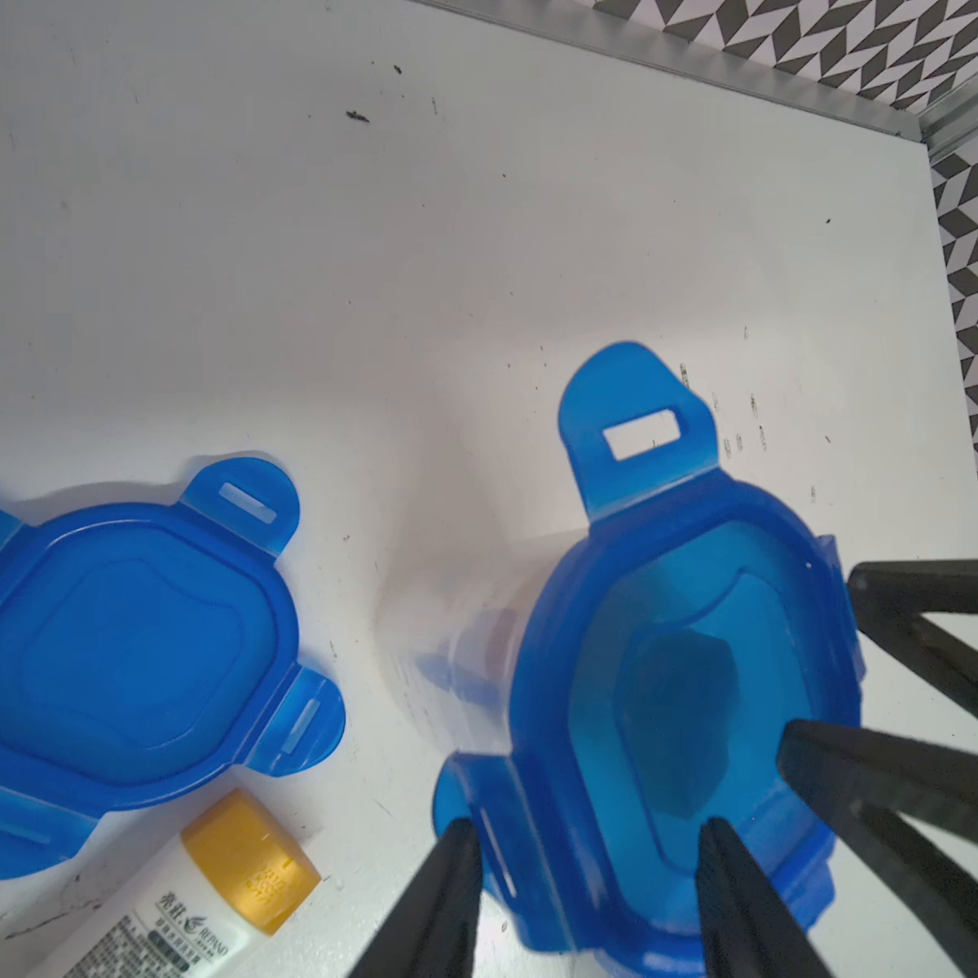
1. How much approach distance remains between the fingertips and the blue lid @ (x=121, y=677)?
About 70 millimeters
2. How far sideways must you move the gripper to be aligned with the blue lid @ (x=121, y=677)?
Left 138 millimeters
